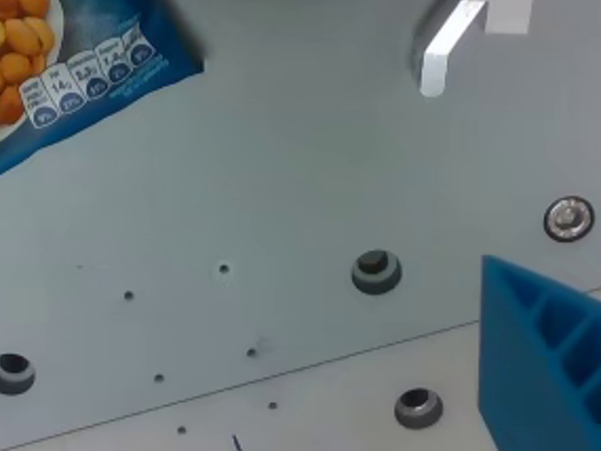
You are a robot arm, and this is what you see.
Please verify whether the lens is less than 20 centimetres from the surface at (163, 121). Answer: no
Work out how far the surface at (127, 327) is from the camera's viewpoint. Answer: 46.8 centimetres
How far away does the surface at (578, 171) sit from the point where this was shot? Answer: 45.5 centimetres
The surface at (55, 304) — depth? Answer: 46.2 centimetres
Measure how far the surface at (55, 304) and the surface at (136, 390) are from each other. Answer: 4.7 centimetres
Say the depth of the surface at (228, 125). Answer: 43.7 centimetres
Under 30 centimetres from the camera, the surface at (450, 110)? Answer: no
